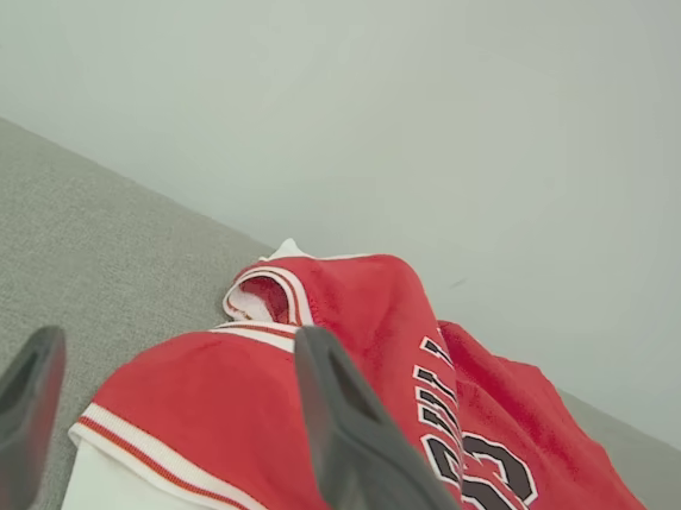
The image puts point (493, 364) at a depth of 43.0 cm.
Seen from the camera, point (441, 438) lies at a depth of 25.7 cm.
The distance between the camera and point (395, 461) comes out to 7.8 cm.
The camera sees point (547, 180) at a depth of 66.2 cm.
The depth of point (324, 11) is 55.9 cm.
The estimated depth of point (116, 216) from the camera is 35.5 cm.
